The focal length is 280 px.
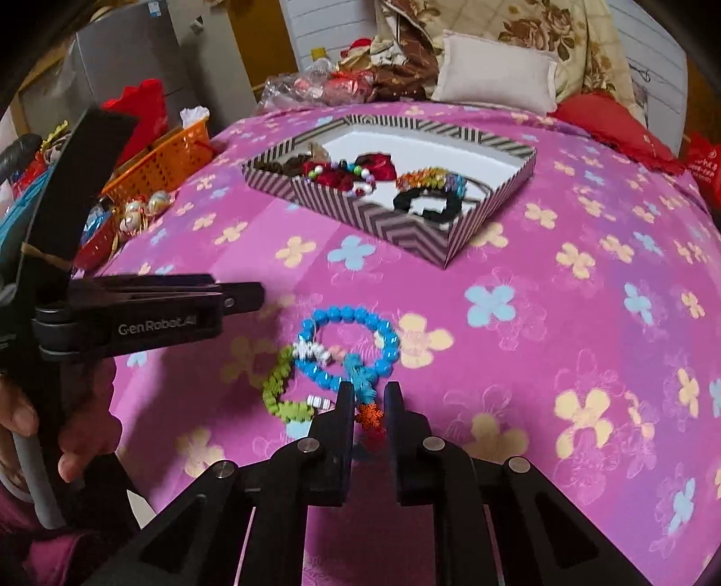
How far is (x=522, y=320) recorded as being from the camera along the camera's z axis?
158mm

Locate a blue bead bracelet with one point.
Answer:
(347,312)

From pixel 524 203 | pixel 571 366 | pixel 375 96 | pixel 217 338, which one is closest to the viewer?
pixel 571 366

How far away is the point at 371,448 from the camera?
5.17 inches

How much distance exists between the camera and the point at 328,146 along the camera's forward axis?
0.387m

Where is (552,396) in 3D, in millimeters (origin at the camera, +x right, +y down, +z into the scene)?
(108, 43, 127)

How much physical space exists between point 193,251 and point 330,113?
0.569 m

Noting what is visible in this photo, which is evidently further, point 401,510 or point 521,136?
point 521,136

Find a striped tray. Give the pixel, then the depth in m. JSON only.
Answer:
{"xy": [406, 235], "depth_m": 0.193}

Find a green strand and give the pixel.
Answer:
(276, 393)

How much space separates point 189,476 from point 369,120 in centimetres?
51.4

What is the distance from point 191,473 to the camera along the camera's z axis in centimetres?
13.2

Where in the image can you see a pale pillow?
[496,72]

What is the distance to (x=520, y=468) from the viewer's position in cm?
6.3

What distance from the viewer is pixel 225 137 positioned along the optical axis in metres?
0.610

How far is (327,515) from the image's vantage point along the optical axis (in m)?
0.114

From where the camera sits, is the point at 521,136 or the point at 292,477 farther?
the point at 521,136

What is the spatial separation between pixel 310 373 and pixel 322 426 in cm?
6.9

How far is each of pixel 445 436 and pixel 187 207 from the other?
1.624 ft

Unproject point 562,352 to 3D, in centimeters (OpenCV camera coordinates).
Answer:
(12.4, 2.0, 14.0)

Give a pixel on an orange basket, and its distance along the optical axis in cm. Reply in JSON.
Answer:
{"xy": [167, 158], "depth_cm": 43.0}

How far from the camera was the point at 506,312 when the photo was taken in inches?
6.46

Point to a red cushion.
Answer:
(618, 131)
